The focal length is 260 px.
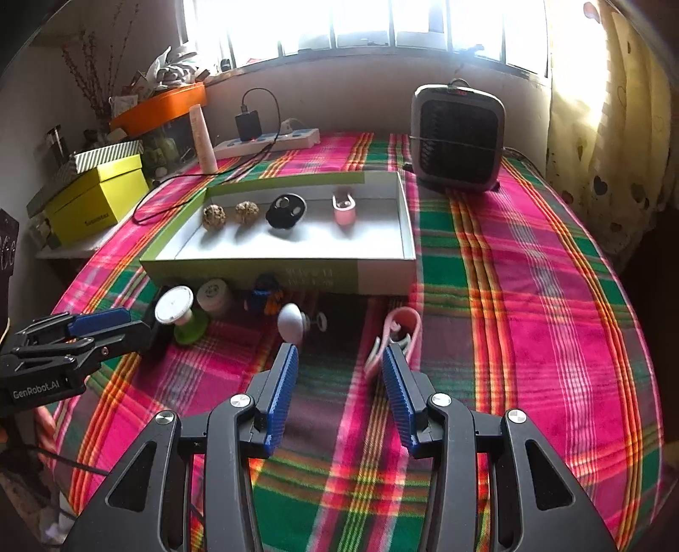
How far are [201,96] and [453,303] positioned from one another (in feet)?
2.455

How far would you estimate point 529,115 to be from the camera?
41.3 centimetres

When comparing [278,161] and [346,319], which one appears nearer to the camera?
[346,319]

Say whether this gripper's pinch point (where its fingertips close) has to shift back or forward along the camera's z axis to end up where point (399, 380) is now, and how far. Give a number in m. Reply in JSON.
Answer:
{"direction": "back", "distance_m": 0.039}

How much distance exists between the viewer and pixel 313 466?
0.114 meters

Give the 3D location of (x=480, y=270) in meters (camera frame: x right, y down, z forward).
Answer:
(0.121, -0.012, 0.198)

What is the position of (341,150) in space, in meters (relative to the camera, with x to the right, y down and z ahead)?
(0.008, -0.247, 0.436)

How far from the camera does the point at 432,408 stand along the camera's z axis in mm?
73

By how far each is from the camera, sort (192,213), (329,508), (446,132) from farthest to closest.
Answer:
(192,213) > (446,132) > (329,508)

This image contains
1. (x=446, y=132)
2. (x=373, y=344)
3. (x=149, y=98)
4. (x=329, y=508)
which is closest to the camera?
(x=329, y=508)

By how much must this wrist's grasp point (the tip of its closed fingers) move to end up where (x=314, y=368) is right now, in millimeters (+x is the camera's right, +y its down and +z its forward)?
(-15, 15, 27)

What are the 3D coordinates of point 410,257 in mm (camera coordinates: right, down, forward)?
(47, -18, 162)

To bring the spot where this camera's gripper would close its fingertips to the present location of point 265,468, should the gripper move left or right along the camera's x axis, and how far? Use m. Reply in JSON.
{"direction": "left", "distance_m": 0.040}

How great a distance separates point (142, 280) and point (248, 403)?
0.828 ft

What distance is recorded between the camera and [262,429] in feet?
0.232

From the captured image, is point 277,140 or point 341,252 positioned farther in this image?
point 277,140

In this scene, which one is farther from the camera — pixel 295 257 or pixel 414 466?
pixel 295 257

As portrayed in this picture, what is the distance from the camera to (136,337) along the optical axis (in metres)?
0.131

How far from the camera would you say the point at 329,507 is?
0.097 metres

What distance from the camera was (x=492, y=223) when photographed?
0.245 meters

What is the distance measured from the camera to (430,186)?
303 millimetres

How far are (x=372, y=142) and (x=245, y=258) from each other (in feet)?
1.371

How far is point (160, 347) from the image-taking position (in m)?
0.171

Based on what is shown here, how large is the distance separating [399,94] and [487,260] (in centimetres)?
50.8

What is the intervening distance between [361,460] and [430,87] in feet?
1.172

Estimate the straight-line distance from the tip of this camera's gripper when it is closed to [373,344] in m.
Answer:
0.041

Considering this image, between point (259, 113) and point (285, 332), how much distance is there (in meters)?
0.662
